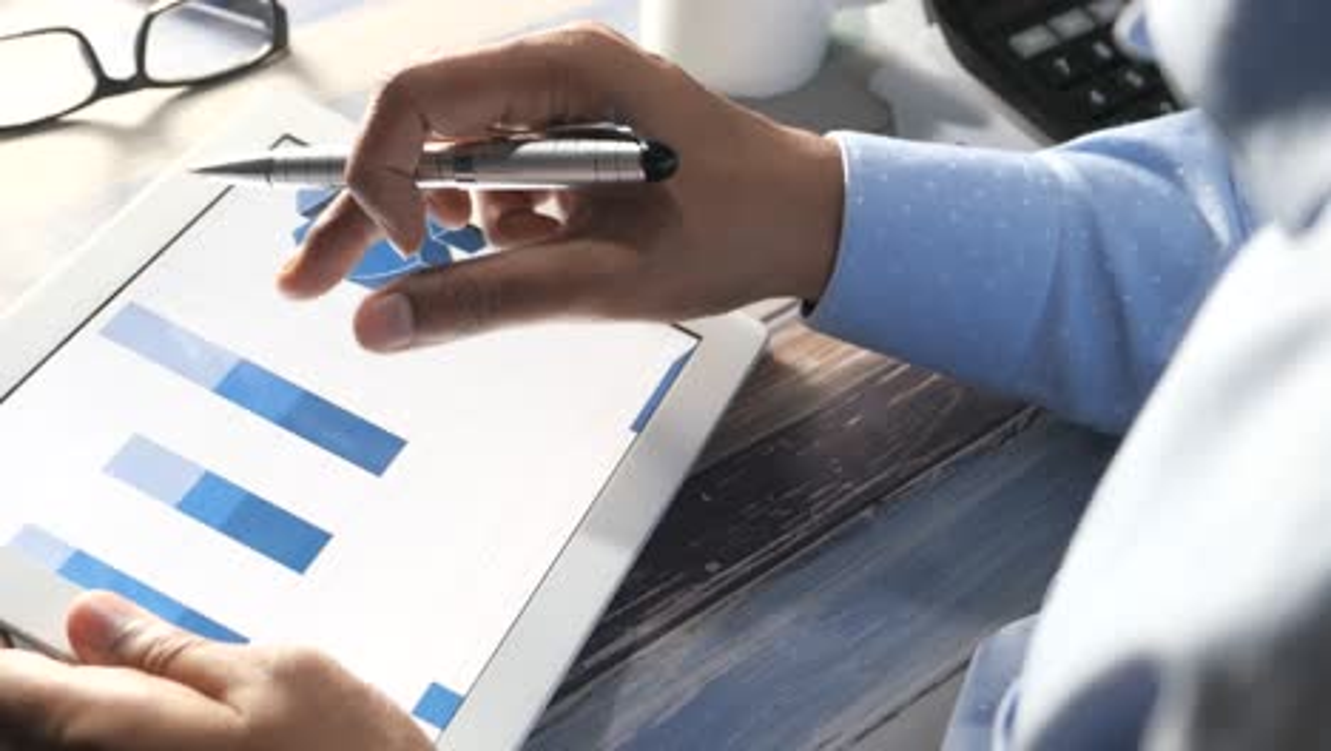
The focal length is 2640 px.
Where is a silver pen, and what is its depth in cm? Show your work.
Pixel: (479, 160)
Endpoints: (194, 172), (678, 160)
Size in pixels = √((678 - 194)² + (172 - 160)²) = 484 px
True size ≈ 13.5 cm
Distance = focal length × true size / size in pixels = 2640 × 13.5 / 484 = 73.6 cm
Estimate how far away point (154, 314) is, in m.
0.78
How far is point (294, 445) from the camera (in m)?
0.76
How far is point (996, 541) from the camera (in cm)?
78.5
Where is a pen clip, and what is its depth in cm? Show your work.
Pixel: (584, 132)
Endpoints: (516, 135), (641, 137)
Size in pixels = √((641 - 516)² + (137 - 135)²) = 125 px
True size ≈ 3.6 cm
Distance = focal length × true size / size in pixels = 2640 × 3.6 / 125 = 76.0 cm
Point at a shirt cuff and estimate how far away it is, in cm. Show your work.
Pixel: (942, 254)
Endpoints: (900, 140), (996, 388)
Size in pixels = √((996 - 900)² + (388 - 140)²) = 266 px
True size ≈ 8.1 cm
Distance = focal length × true size / size in pixels = 2640 × 8.1 / 266 = 80.4 cm
